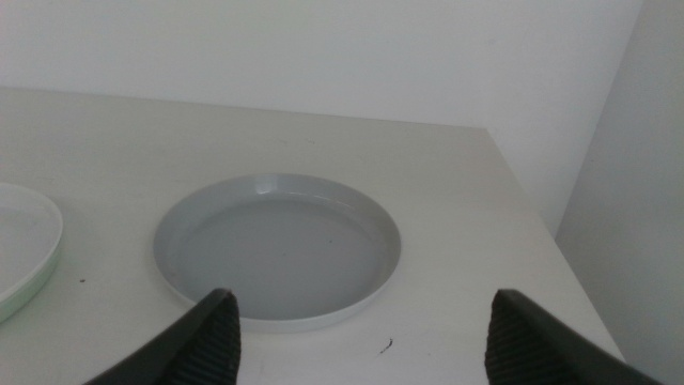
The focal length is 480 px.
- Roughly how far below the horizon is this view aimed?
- 31°
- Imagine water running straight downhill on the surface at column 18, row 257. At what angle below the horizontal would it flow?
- 0°
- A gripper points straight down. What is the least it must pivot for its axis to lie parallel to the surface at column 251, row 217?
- 90°
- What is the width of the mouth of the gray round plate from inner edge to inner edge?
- 18.1 centimetres
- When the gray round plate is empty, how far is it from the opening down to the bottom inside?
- 1.7 centimetres
